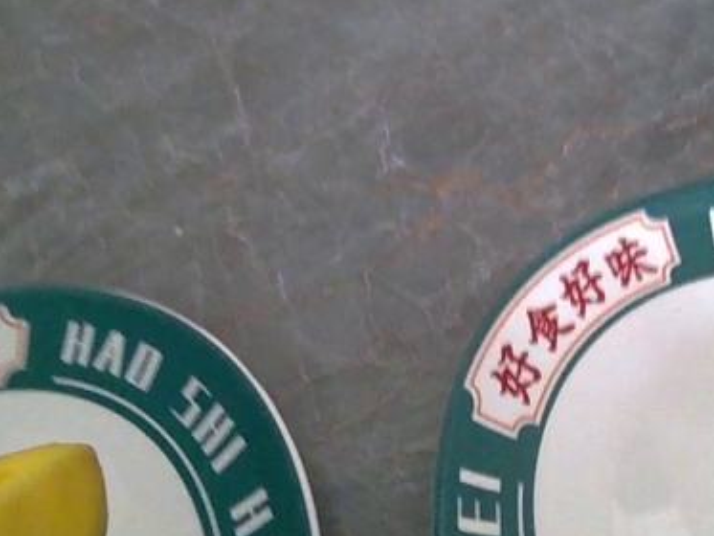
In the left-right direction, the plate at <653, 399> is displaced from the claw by 4.9 cm right.
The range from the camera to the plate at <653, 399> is 18.9 cm.
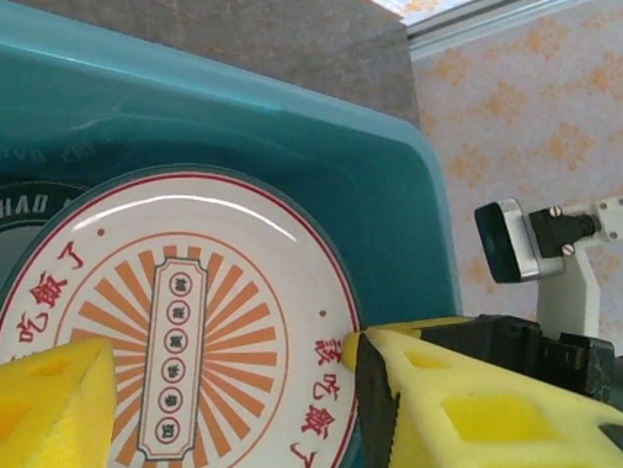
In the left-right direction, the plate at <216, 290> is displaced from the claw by 1.0 cm left.
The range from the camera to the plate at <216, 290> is 26.9 cm.
